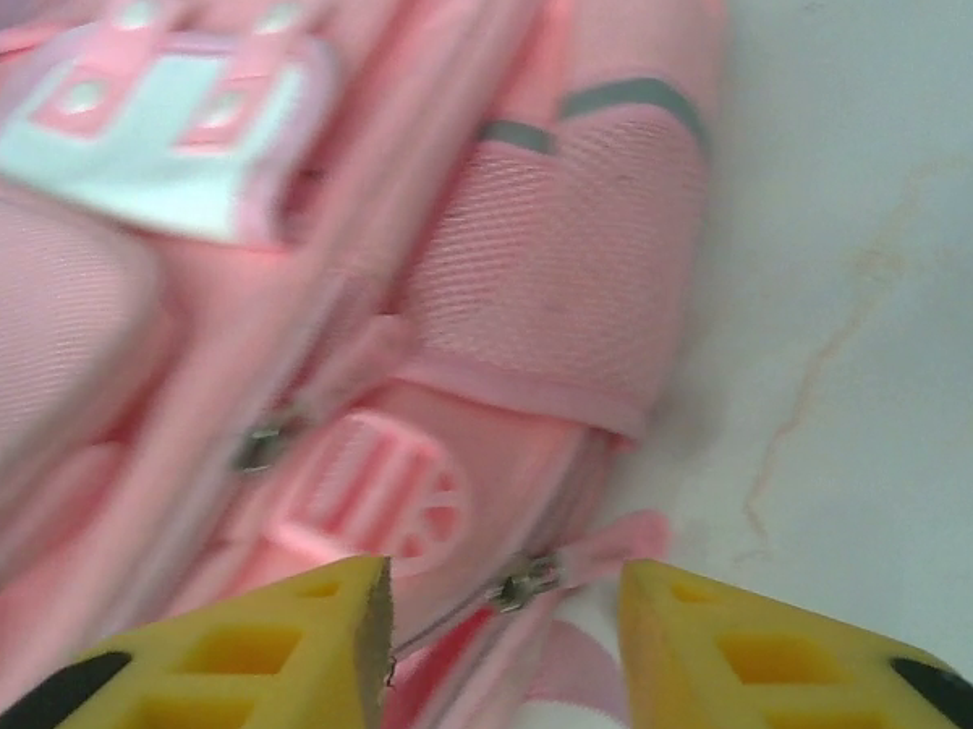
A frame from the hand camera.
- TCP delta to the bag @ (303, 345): Left: 44mm; up: 13mm; forward: 57mm.
